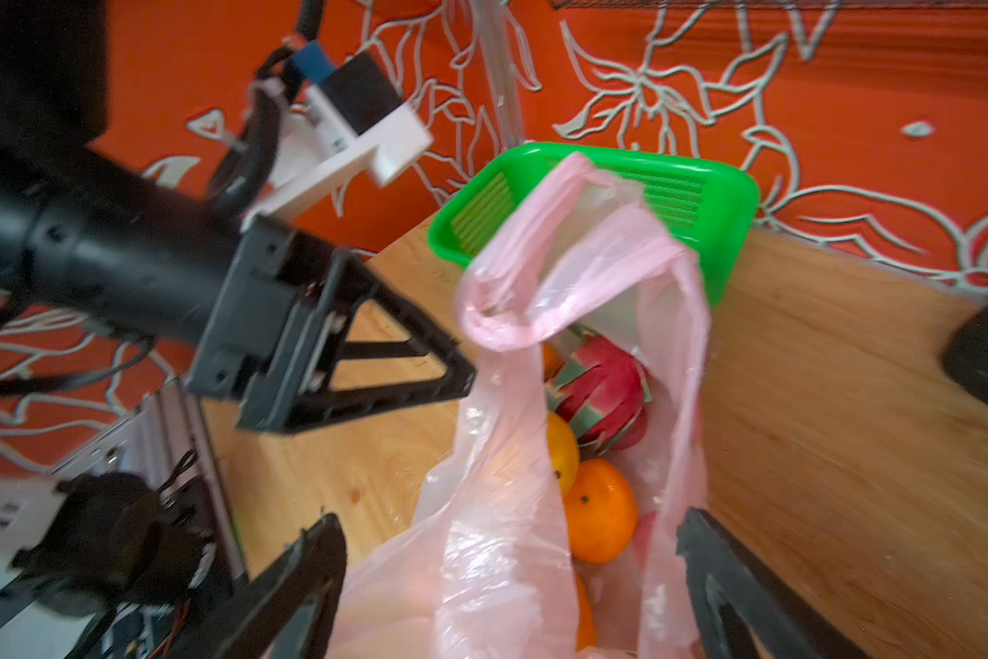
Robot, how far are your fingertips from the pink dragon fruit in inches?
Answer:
9.7 inches
